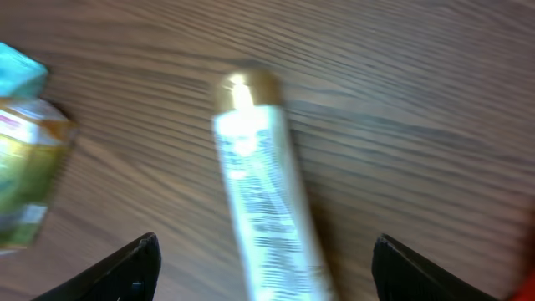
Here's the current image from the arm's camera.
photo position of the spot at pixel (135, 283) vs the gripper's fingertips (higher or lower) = lower
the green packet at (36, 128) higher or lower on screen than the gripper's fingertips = higher
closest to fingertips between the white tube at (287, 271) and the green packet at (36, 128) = white tube
